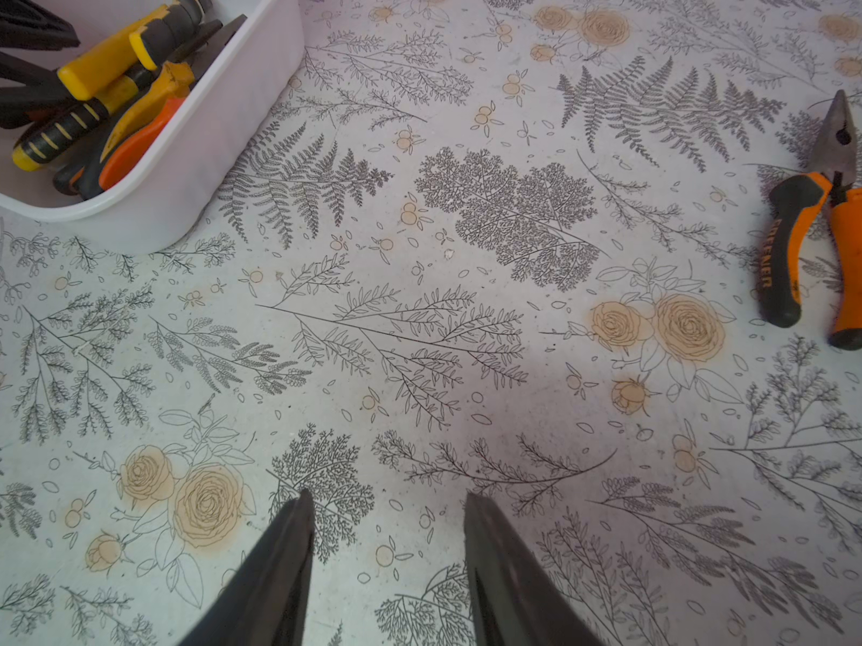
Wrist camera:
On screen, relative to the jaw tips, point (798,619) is lower.
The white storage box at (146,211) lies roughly 8.0 inches from the fingertips.
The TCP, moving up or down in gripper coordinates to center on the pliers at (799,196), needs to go 2.0 inches up.
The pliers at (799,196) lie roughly 11.7 inches from the fingertips.
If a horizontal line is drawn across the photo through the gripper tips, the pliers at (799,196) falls above it.
